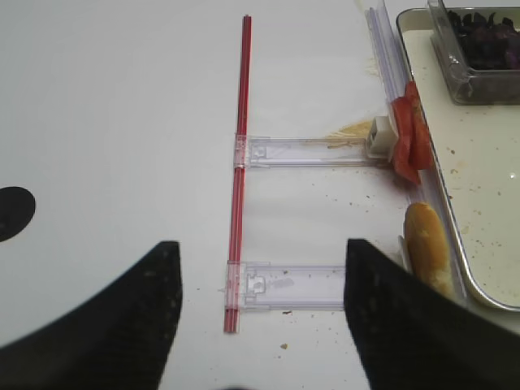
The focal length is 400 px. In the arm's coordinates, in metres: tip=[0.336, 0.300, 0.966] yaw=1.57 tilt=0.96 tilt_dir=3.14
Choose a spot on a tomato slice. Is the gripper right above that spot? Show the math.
Tomato slice: at (401, 106)
Where the gripper would land: (257, 371)
Error right in the image ≈ 0.135 m
Error up in the image ≈ 0.216 m
Image right, in the arm's axes = (cos(yaw), sin(yaw)) = (cos(1.57), sin(1.57)) = (0.001, 1.000)
Image up, in the arm's axes = (-sin(yaw), cos(yaw)) = (-1.000, 0.001)
Move = error right × image right + error up × image up = 0.135 × (0.001, 1.000) + 0.216 × (-1.000, 0.001) = (-0.216, 0.135) m
New position = tip + move = (0.336, 0.300) + (-0.216, 0.135) = (0.120, 0.435) m
Distance to move = √((-0.216)² + 0.135²) = 0.255 m
Lined up (within 0.02 m)? 0.255 ≥ 0.02, so no
